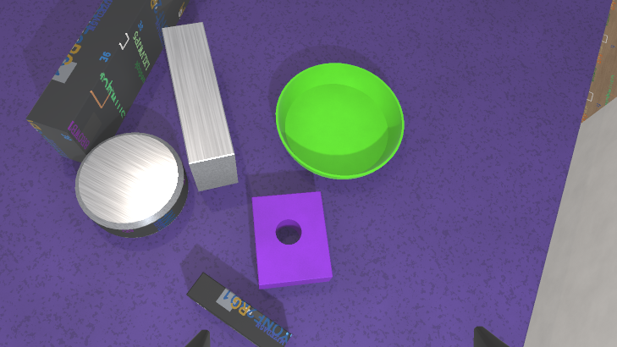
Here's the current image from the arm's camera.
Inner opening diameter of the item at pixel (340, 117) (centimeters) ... 11.6 cm
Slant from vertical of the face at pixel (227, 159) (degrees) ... 2°
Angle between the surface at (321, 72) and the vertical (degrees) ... 16°
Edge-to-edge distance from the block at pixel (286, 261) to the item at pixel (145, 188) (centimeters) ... 5.7 cm
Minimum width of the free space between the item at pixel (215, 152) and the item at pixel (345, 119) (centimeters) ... 4.4 cm
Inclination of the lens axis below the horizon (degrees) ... 67°
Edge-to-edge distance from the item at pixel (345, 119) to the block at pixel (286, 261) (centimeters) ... 1.5 cm
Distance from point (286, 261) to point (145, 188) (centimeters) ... 12.8 cm
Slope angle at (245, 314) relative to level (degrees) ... 0°
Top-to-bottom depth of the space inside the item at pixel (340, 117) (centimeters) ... 2.2 cm
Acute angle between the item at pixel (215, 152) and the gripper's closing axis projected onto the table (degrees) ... 75°
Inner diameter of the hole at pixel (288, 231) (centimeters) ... 2.2 cm
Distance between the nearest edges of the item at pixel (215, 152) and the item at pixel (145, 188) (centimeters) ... 0.7 cm
